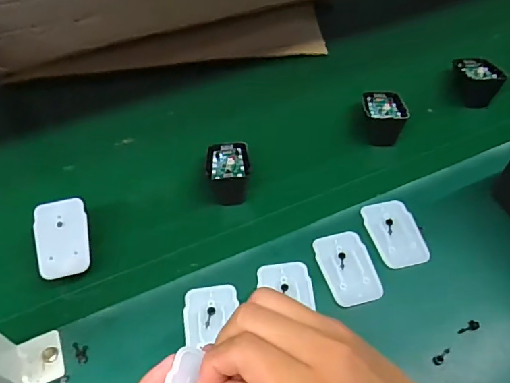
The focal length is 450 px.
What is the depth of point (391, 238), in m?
0.411
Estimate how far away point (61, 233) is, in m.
0.394
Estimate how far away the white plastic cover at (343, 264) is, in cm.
39.3
